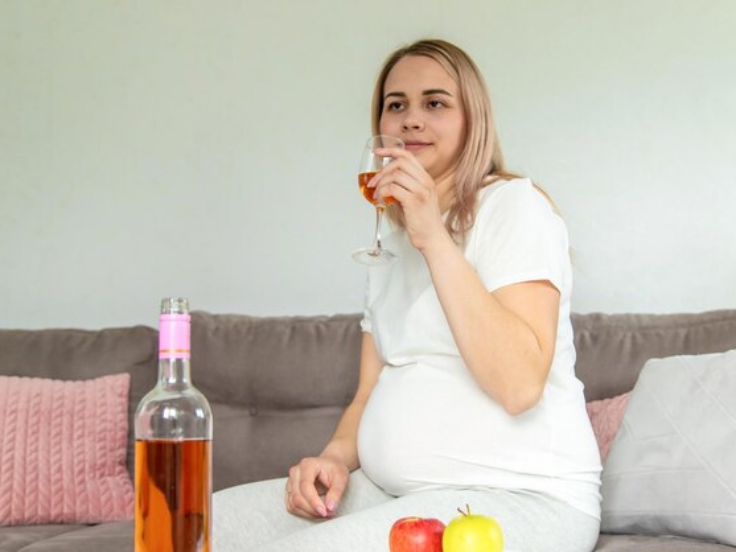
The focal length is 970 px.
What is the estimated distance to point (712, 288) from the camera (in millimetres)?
2500

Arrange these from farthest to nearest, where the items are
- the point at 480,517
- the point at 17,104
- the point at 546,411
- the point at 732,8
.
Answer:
the point at 17,104 → the point at 732,8 → the point at 546,411 → the point at 480,517

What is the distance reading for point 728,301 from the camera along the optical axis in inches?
98.0

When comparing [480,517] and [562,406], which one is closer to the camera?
[480,517]

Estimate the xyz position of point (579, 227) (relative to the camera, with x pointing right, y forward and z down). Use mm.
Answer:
(563, 2579, -128)

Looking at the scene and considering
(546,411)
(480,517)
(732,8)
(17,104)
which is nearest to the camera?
(480,517)

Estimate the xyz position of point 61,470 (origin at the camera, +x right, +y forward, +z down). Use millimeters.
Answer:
(-697, 2213, 443)

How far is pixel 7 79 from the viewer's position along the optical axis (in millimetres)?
3014

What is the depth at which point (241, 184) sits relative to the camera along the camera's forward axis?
282 centimetres

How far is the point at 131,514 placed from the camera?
2282 millimetres

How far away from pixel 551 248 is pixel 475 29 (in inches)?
51.7

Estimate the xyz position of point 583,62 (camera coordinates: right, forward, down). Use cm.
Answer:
(58, 262, -58)

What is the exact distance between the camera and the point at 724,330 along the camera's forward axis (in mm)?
2159

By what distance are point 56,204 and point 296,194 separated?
2.49 feet

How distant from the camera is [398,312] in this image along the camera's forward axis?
171 centimetres

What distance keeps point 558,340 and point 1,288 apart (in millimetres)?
1952

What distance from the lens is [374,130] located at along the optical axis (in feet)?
6.66

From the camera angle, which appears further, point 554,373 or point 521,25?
point 521,25

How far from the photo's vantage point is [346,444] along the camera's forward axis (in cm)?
174

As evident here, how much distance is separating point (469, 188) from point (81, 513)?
1184 millimetres

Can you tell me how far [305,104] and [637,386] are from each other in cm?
133

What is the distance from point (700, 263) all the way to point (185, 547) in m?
1.96
